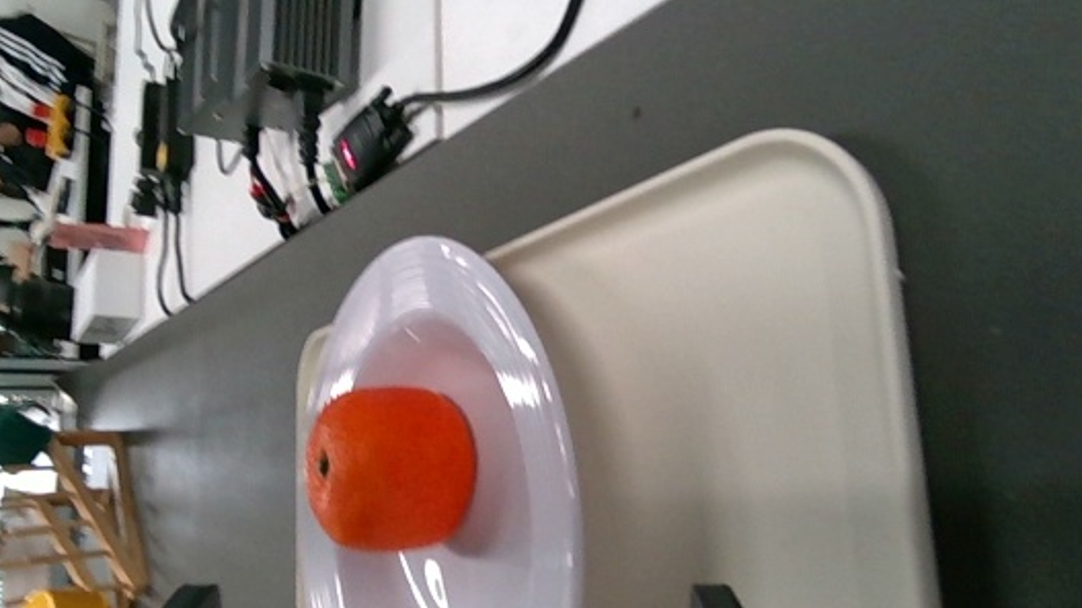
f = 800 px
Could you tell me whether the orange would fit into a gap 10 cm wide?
Yes

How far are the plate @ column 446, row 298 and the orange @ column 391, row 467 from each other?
Around 6.8 cm

